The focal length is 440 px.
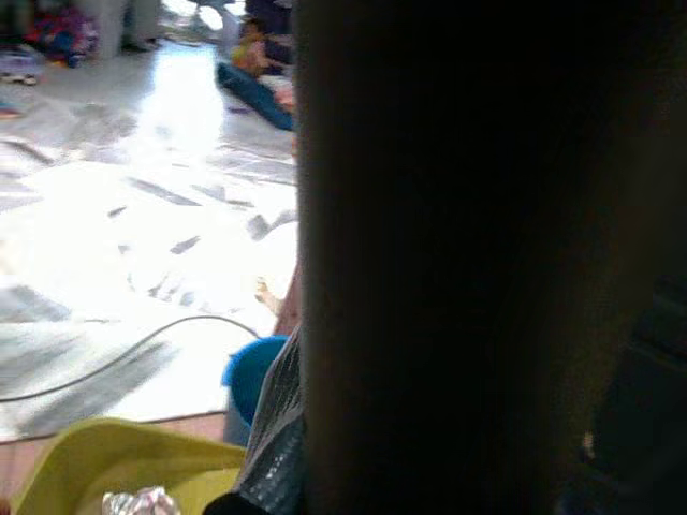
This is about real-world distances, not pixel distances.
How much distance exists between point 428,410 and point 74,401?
1.060 metres

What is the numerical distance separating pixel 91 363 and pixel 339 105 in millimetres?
1130

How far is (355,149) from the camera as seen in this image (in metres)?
0.064

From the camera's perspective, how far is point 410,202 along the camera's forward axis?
6.3 centimetres

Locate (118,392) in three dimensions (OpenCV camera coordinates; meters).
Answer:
(-0.492, 0.307, 0.959)

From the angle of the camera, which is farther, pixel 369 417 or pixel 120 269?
pixel 120 269

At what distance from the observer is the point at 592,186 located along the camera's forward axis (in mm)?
61

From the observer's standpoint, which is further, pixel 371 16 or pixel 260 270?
pixel 260 270

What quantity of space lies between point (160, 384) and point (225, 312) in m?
0.303

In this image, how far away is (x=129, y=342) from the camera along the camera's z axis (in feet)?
3.529

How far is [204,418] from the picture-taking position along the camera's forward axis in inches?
38.35

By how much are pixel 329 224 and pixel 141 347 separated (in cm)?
114.8

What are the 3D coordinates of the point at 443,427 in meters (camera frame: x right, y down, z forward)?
(0.017, 0.029, 0.072)

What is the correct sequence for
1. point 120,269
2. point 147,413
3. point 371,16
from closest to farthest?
1. point 371,16
2. point 147,413
3. point 120,269

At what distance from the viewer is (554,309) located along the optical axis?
6.4 cm

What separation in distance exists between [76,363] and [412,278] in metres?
1.134

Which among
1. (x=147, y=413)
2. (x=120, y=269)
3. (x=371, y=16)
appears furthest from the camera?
(x=120, y=269)

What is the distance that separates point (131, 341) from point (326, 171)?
3.816 feet

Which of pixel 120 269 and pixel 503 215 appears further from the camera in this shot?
pixel 120 269

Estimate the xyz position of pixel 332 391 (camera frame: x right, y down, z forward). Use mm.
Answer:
(-2, 25, 77)

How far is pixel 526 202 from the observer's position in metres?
0.062

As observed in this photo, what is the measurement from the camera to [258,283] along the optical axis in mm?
1350

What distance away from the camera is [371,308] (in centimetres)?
6.8
